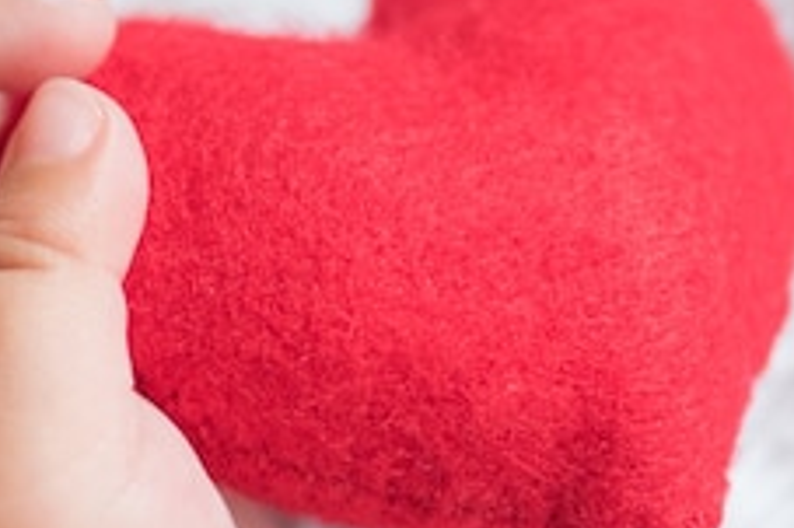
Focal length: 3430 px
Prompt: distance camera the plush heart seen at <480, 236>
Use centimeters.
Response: roughly 26.5 centimeters

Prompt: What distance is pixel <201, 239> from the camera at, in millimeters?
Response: roughly 267 millimeters

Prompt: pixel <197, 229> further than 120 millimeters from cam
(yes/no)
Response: yes

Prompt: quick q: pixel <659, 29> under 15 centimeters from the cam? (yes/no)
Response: no

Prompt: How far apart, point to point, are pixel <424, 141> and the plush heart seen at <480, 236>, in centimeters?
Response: roughly 0.9 centimeters

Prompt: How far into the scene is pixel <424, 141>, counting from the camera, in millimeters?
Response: roughly 269 millimeters

